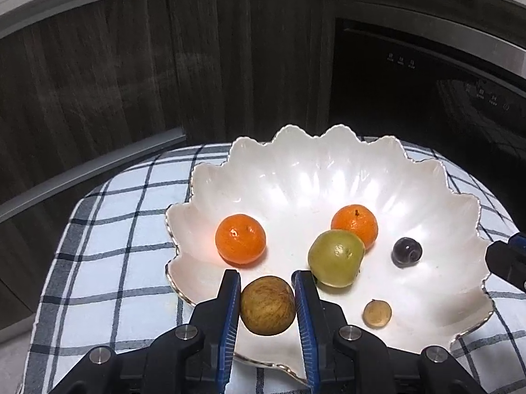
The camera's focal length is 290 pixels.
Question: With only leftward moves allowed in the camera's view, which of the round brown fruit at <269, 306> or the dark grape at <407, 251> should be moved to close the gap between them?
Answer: The dark grape.

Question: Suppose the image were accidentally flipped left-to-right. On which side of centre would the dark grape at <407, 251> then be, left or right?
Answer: Left.

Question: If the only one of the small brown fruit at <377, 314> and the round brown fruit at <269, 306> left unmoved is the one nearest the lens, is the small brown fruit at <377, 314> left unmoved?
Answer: No.

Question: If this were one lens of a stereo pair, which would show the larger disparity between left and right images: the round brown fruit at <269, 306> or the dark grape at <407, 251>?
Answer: The round brown fruit.

